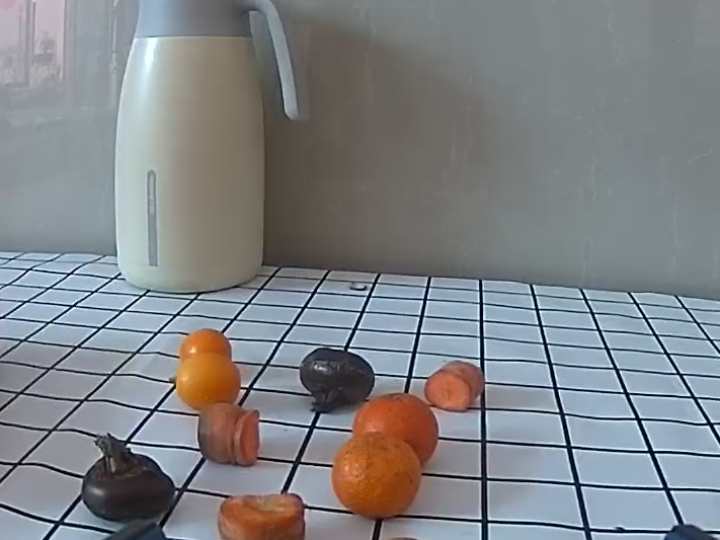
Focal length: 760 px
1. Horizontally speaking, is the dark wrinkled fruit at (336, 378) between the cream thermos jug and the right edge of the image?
yes
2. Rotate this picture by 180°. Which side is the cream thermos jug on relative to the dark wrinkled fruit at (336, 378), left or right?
right
